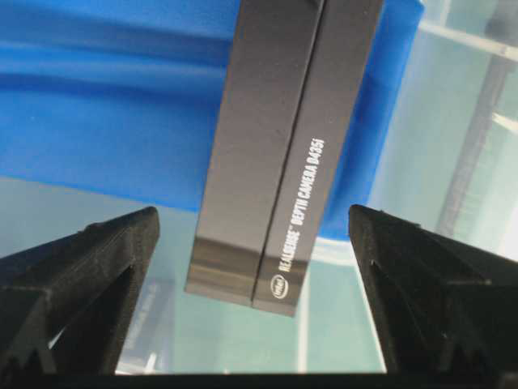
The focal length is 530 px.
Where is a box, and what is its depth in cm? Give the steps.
Location: (275, 146)
Edges: (216, 129), (338, 159)
Span in the image = sqrt((338 - 216)^2 + (159 - 129)^2) = 126 px
True span: about 5.1 cm
Depth = focal length * true span / span in the image = 530 * 5.1 / 126 = 21.5 cm
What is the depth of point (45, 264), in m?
0.10
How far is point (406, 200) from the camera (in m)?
0.26
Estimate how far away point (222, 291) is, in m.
0.24
